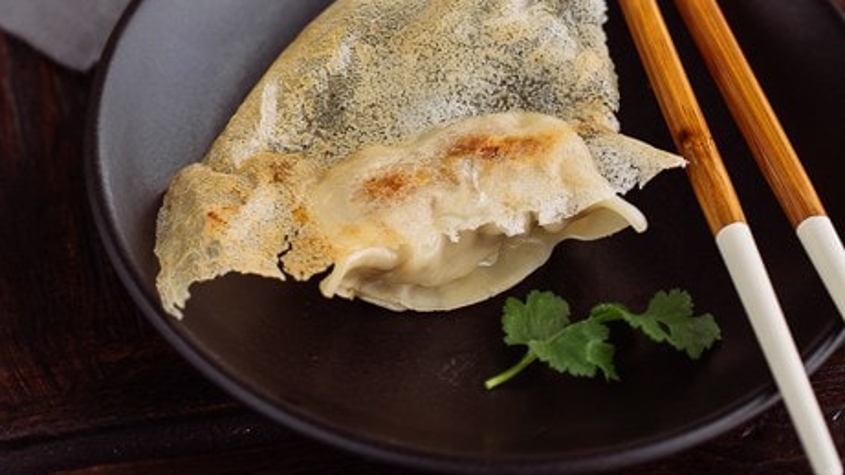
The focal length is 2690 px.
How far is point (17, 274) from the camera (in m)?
0.58
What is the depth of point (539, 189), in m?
0.55
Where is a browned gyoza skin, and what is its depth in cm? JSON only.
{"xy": [426, 125], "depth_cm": 56.6}
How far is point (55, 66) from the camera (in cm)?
62.1
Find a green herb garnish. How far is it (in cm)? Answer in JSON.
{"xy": [592, 332], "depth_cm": 54.0}
